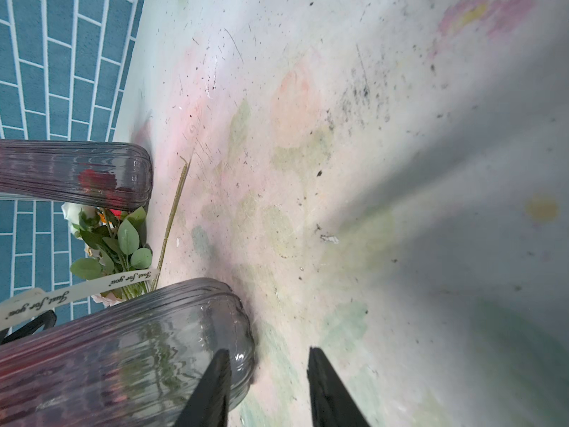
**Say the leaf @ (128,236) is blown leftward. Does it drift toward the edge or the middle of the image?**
the edge

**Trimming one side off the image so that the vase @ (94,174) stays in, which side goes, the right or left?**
right

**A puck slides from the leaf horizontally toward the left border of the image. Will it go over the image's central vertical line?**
no

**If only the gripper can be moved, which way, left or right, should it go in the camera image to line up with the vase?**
left

